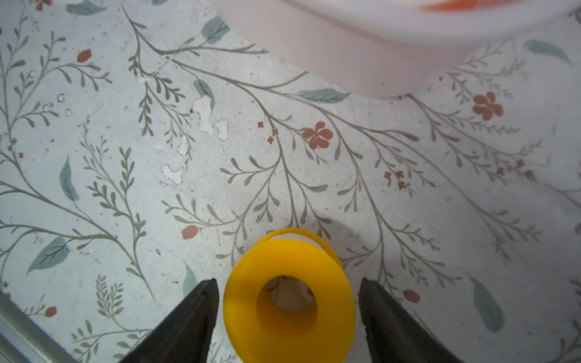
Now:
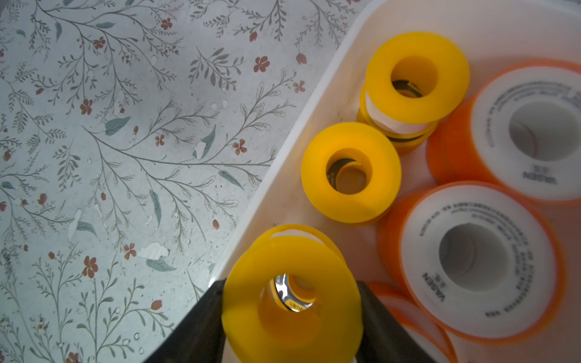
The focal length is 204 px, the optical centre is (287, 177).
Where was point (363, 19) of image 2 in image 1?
out of view
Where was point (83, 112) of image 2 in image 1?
out of view
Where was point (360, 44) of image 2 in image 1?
out of view
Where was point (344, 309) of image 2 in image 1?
moved
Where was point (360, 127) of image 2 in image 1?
out of view
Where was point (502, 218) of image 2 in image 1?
out of view
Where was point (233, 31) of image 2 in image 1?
out of view
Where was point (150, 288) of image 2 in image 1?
[73, 34]
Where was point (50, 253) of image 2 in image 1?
out of view
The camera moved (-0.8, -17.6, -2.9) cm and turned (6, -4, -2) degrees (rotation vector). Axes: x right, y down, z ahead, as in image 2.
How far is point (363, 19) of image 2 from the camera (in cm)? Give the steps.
In image 1: out of view, so can't triangulate
Depth by eye ≈ 11.9 cm
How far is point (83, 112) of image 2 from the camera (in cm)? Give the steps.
In image 1: out of view, so can't triangulate
Depth by eye ≈ 23.4 cm
